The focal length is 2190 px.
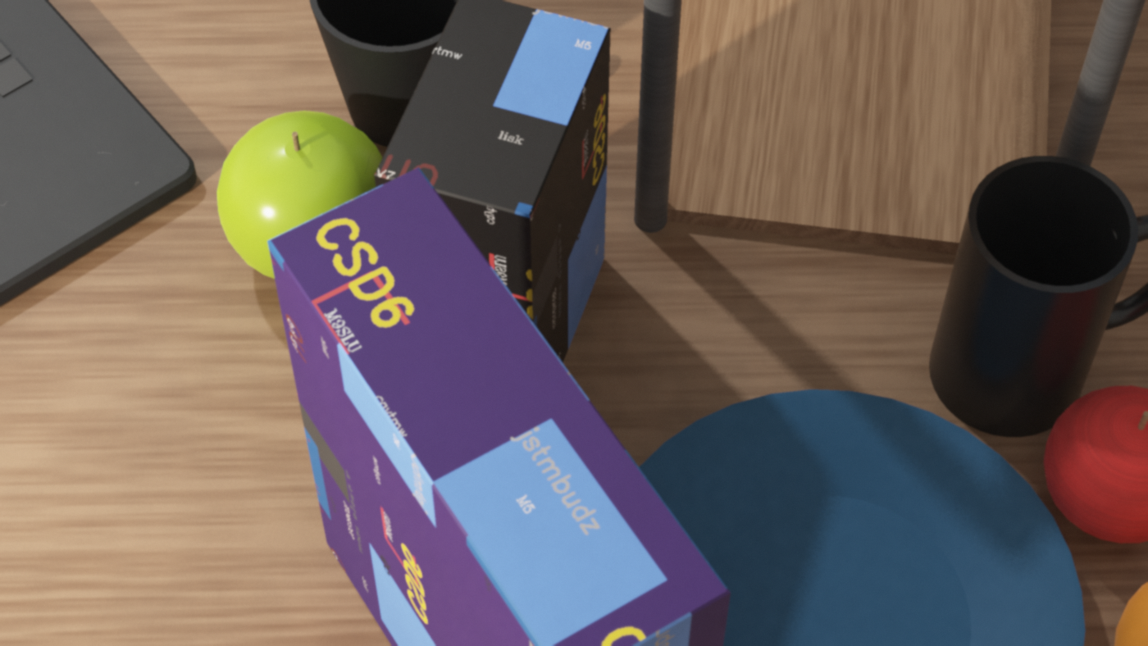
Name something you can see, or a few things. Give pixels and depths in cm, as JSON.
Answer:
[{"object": "cup", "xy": [380, 69], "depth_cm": 94.0}]

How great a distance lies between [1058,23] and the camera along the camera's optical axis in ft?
3.422

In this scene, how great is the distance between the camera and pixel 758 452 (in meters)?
0.900

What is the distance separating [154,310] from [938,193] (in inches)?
13.75

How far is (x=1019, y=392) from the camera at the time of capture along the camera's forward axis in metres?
0.889

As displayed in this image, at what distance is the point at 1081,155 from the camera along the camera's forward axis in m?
0.888

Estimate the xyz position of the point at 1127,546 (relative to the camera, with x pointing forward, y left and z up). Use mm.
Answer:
(891, -225, -91)

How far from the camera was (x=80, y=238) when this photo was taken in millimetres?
959

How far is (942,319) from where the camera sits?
0.904 meters

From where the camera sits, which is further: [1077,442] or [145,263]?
[145,263]

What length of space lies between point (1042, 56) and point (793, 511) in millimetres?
269

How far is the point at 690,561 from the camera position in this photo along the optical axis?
25.51 inches

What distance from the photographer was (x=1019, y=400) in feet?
2.932

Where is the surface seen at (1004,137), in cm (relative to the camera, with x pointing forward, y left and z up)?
(99.4, -19.5, 8.4)

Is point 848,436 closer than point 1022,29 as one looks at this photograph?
Yes

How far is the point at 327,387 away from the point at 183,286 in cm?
24.3

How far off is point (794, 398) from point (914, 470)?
0.186 feet

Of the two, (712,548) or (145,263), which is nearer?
(712,548)
